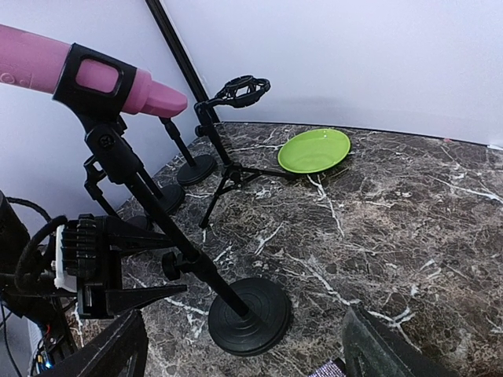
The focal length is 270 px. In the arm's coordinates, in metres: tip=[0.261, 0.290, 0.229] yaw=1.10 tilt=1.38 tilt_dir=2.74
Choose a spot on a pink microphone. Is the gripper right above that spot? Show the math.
Pink microphone: pixel (32, 58)
Spot straight below the gripper: below the image
Gap right in the image ≈ -0.083 m
Gap up in the image ≈ 0.091 m
Image right, in the arm's axes = (cos(yaw), sin(yaw)) = (cos(1.10), sin(1.10)) = (0.454, 0.891)
Image up, in the arm's axes = (-sin(yaw), cos(yaw)) = (-0.891, 0.454)
Move = gap right × image right + gap up × image up = -0.083 × (0.454, 0.891) + 0.091 × (-0.891, 0.454) = (-0.119, -0.033) m
New position = tip + move = (0.261, 0.290) + (-0.119, -0.033) = (0.142, 0.257) m
Distance to move = √((-0.119)² + (-0.033)²) = 0.123 m
Lined up (within 0.02 m)? 0.123 ≥ 0.02, so no
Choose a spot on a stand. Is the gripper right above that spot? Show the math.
Stand: pixel (255, 86)
Spot straight below the gripper: below the image
Gap right in the image ≈ 0.008 m
Gap up in the image ≈ 0.429 m
Image right, in the arm's axes = (cos(yaw), sin(yaw)) = (cos(1.10), sin(1.10)) = (0.454, 0.891)
Image up, in the arm's axes = (-sin(yaw), cos(yaw)) = (-0.891, 0.454)
Move = gap right × image right + gap up × image up = 0.008 × (0.454, 0.891) + 0.429 × (-0.891, 0.454) = (-0.379, 0.202) m
New position = tip + move = (0.261, 0.290) + (-0.379, 0.202) = (-0.118, 0.492) m
Distance to move = √((-0.379)² + 0.202²) = 0.429 m
Lined up (within 0.02 m)? 0.429 ≥ 0.02, so no
